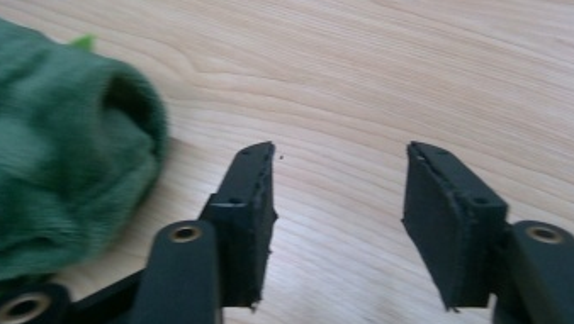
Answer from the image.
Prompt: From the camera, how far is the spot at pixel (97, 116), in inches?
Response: 6 in.

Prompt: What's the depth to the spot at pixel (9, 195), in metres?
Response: 0.14 m.

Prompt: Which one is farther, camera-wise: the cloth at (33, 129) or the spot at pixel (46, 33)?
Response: The spot at pixel (46, 33).

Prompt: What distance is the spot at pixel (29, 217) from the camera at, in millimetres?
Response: 149 mm.

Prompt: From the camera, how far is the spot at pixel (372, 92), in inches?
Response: 8 in.

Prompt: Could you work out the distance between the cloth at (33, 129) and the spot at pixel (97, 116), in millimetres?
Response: 23 mm.

